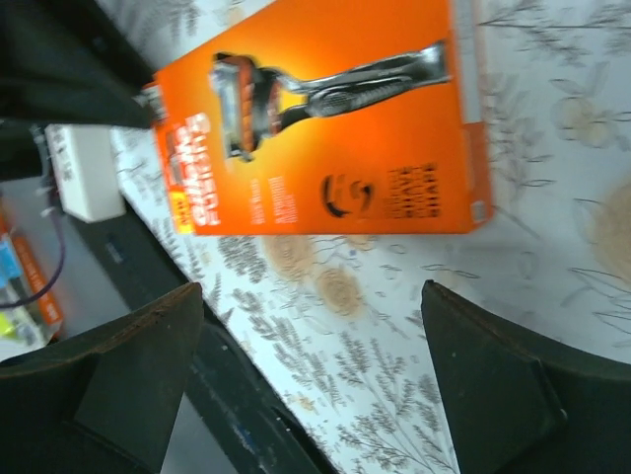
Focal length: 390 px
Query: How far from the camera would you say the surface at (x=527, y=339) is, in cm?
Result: Around 8.9 centimetres
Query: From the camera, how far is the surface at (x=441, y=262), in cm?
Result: Around 16.7 centimetres
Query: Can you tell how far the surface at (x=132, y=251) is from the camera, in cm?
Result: Around 38.3 centimetres
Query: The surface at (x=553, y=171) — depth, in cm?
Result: Around 13.1 centimetres
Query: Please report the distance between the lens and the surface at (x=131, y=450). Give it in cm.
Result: Around 9.3 centimetres
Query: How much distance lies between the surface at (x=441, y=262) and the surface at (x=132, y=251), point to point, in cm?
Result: Around 32.0 centimetres
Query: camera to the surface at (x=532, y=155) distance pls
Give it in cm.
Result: Around 13.3 centimetres
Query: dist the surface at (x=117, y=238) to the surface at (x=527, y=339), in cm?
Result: Around 40.1 centimetres
